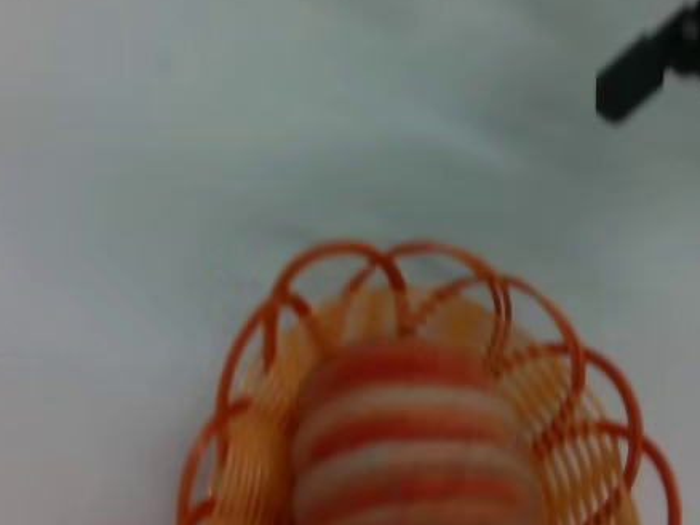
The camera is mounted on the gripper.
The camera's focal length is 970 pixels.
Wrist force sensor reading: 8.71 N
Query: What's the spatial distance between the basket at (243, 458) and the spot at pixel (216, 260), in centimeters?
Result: about 8.3 centimetres
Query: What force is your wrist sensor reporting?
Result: 8.71 N
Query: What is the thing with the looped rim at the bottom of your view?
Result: An orange woven basket
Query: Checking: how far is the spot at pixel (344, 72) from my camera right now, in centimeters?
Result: about 35.7 centimetres
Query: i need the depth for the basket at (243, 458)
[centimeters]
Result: about 24.2 centimetres
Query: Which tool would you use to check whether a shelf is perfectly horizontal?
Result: A spirit level
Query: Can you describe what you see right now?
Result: A blurry view of an orange woven basket holding a rounded red and whitish striped item on a pale surface, with a dark gripper tip at the upper right.
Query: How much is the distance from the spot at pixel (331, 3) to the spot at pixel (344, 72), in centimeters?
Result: about 3.5 centimetres
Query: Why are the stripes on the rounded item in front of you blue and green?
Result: They aren't; they're red and whitish.
